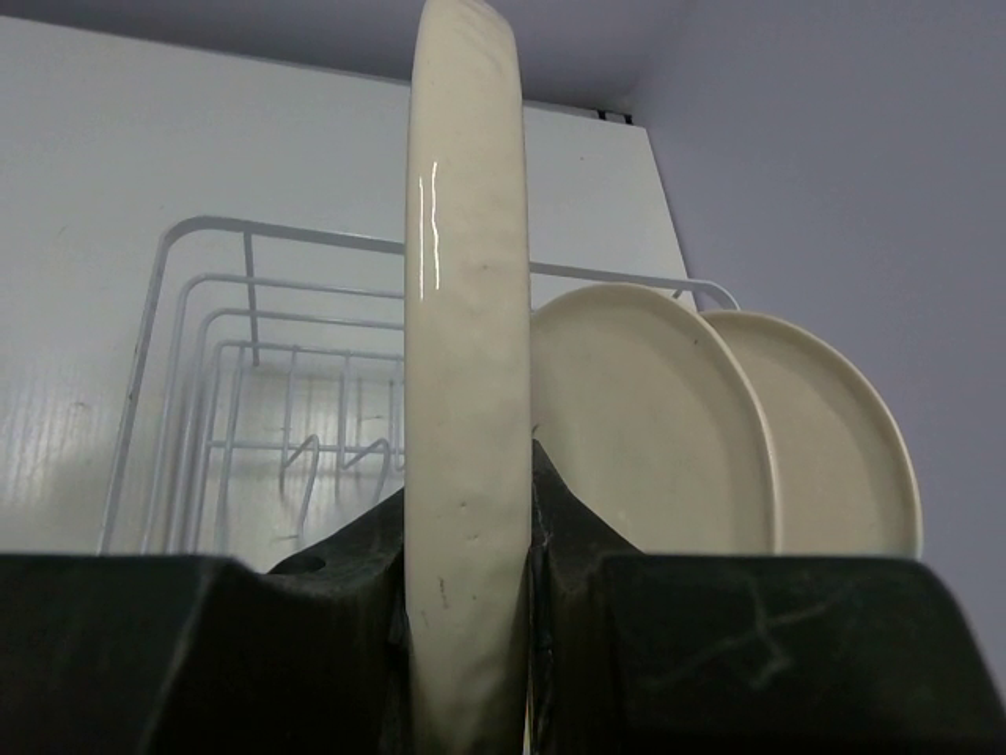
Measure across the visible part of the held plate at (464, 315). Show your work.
Physical span ~ 1.6 cm
Edge pixels: (406, 377), (528, 377)
Span in pixels = 528 - 406 = 122 px
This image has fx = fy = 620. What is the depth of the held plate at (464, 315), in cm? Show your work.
Distance = focal length * physical span / span in pixels = 620 * 1.6 / 122 = 8.1 cm
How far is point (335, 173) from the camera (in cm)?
45.0
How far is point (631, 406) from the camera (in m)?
0.262
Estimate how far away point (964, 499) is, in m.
0.309
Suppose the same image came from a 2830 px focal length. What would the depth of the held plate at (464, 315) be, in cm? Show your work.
Distance = focal length * physical span / span in pixels = 2830 * 1.6 / 122 = 37.1 cm
